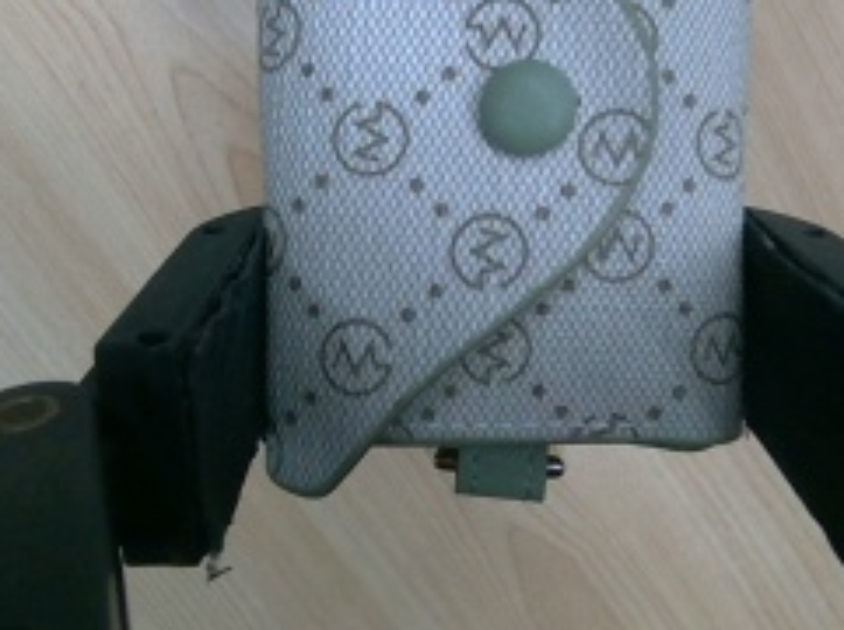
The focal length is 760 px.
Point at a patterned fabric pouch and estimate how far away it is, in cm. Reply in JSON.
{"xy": [506, 89], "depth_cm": 8.3}
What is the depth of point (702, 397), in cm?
8.8
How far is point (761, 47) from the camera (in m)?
0.260
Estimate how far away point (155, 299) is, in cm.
7.5
